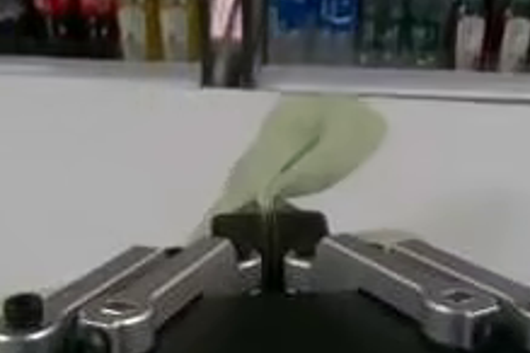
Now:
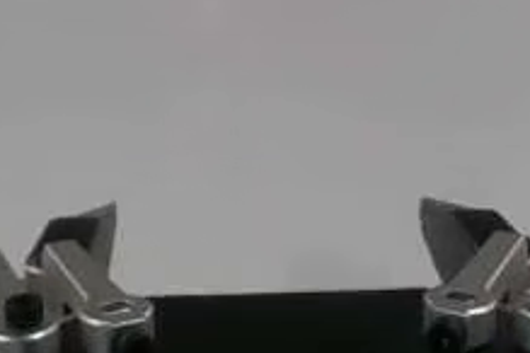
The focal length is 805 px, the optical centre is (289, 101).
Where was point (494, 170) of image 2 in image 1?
out of view
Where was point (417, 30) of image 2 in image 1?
[485, 259]
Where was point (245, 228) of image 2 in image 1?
out of view
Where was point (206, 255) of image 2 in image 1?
out of view
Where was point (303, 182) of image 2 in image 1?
out of view
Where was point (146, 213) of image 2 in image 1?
out of view
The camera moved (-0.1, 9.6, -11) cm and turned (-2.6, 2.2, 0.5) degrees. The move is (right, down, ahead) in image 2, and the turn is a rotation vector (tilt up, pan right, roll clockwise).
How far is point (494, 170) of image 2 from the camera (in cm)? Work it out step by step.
Match in image 1: out of view, so can't triangulate
Depth ≈ 36.8 cm
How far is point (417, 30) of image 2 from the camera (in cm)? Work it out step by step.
Match in image 1: (485, 259)
Lens distortion: small
Without the rotation = (485, 259) rotated by (2.6, -2.2, -0.5) degrees = (452, 219)
Shift in y = 219 − 30 = 189 px
Pixels from centre = 219 − 101 = 118 px
Depth = (focal length × move down − pixels from centre × move ahead) ÷ shift = (805 × 9.6 − 118 × (-11)) ÷ 189 = (7728 − (-1298)) ÷ 189 = 9026 ÷ 189 = 47.8 cm
